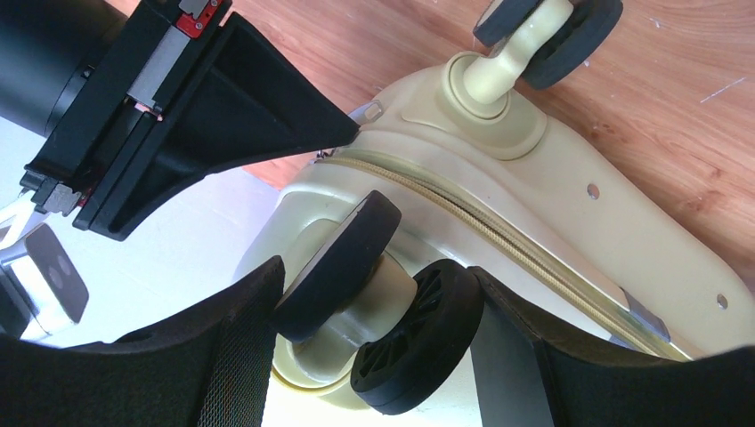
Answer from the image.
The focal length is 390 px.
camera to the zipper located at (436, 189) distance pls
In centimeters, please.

18.3 cm

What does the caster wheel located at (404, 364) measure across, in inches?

0.8 in

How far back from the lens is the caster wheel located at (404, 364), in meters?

0.101 m

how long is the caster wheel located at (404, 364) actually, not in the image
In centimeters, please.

4.8 cm

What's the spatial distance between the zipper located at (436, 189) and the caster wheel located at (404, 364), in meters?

0.100 m

